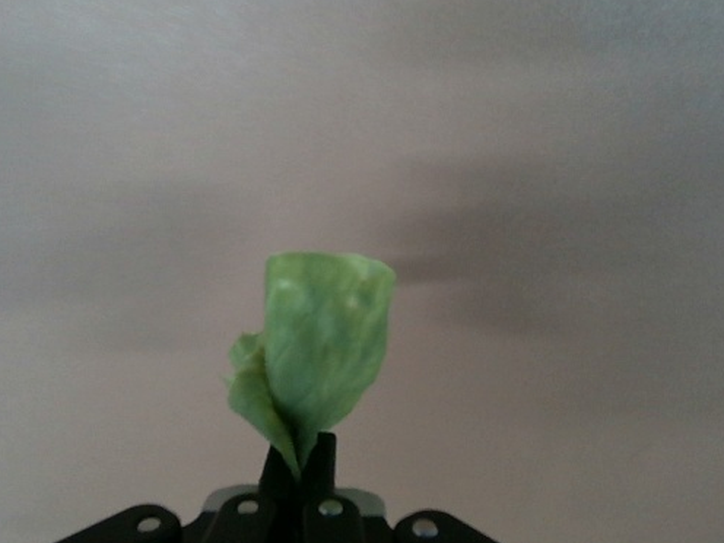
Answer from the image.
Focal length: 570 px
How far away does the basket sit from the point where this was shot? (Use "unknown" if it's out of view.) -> unknown
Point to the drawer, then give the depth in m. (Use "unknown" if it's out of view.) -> unknown
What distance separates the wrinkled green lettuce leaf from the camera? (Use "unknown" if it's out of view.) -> around 0.140 meters
